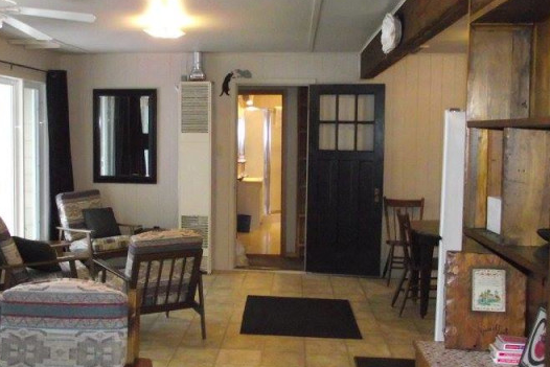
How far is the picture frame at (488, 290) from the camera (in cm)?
199.5
